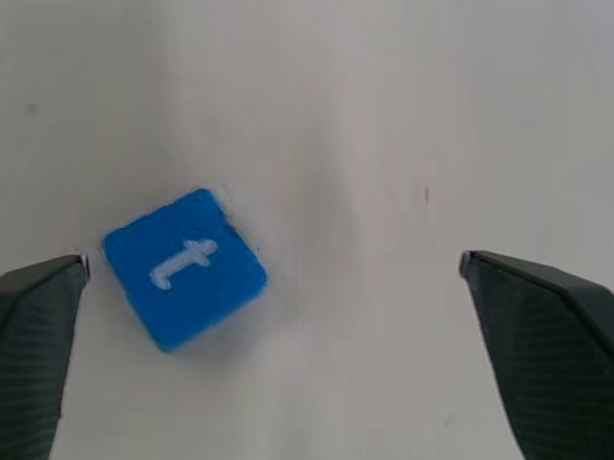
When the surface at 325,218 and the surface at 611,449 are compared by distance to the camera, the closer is the surface at 611,449.
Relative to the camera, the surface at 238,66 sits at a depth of 20 centimetres.
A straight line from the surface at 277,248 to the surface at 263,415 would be 5 centimetres long.
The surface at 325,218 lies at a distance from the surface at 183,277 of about 6 centimetres.
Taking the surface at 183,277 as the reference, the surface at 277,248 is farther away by 3 centimetres.
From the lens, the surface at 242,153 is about 18 centimetres away.
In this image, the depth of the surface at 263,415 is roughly 15 centimetres.
